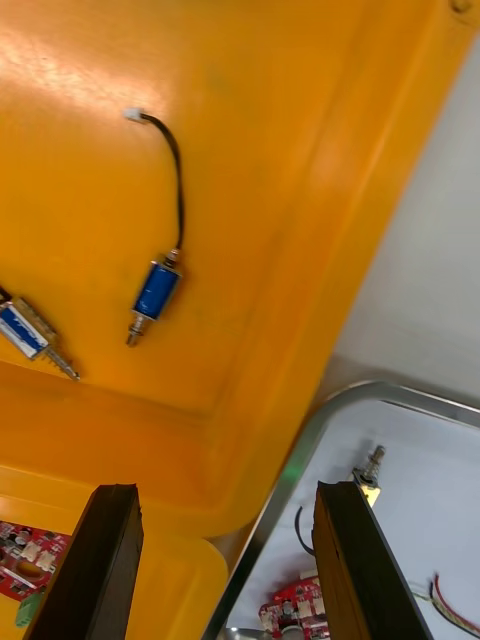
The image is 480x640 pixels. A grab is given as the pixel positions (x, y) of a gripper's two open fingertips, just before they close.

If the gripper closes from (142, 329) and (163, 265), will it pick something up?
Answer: No

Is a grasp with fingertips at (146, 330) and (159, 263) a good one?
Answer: No

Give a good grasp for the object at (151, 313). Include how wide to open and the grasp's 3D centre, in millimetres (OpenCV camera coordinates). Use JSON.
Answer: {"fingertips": [[119, 281], [184, 314]], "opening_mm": 37, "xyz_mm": [-40, -6, 202]}

